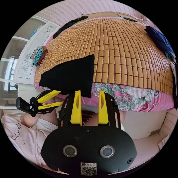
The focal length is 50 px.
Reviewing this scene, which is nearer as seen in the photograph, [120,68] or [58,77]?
[120,68]

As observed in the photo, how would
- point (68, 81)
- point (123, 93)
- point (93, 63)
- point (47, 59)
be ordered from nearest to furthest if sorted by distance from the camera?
1. point (123, 93)
2. point (93, 63)
3. point (68, 81)
4. point (47, 59)

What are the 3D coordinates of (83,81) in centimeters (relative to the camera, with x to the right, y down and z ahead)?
(-2.8, -3.7, 21.6)

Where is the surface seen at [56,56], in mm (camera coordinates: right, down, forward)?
(-277, -292, 332)

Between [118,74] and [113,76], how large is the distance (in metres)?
0.02

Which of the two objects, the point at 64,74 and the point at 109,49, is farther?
the point at 64,74

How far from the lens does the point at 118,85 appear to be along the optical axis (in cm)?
16.8

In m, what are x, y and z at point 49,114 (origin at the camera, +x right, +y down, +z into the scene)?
(-0.300, 0.179, 0.298)

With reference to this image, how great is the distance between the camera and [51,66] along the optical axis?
0.35 metres

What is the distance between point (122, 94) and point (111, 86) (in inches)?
1.96

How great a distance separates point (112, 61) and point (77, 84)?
176 millimetres

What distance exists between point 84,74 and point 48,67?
41.5 cm

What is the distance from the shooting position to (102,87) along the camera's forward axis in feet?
0.62

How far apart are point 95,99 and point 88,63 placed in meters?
0.15

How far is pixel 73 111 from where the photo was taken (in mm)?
70

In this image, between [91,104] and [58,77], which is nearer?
[91,104]

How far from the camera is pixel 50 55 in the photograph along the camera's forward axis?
39.9 cm

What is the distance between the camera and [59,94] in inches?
12.41

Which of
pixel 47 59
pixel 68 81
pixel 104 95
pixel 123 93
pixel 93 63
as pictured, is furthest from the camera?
pixel 47 59

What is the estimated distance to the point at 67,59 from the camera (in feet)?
0.89

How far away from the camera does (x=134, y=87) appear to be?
0.474 feet

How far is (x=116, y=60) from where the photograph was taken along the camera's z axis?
0.551 ft

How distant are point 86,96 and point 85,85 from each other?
0.05 meters
